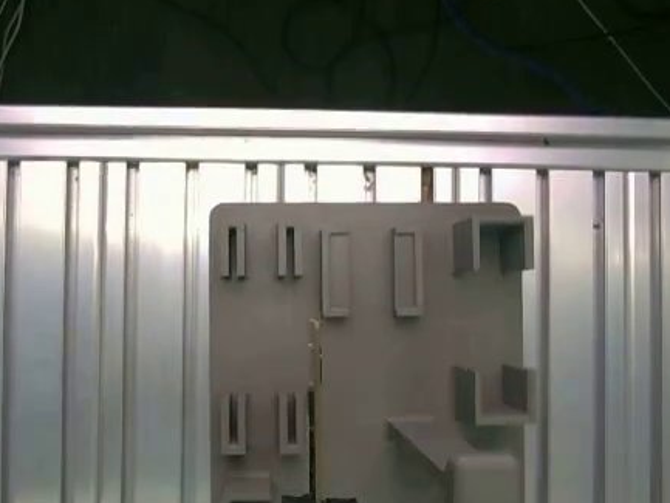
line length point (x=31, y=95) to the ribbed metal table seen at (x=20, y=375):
39.2 inches.
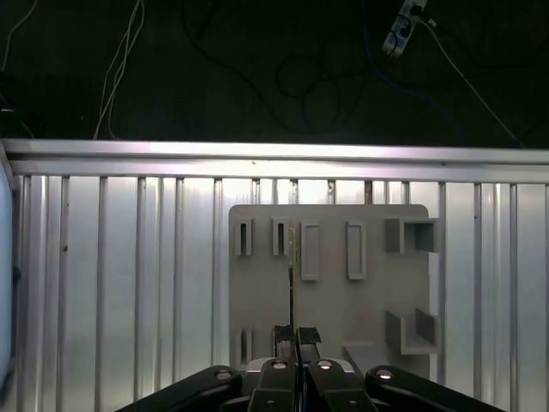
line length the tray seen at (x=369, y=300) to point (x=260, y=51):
42.3 inches.
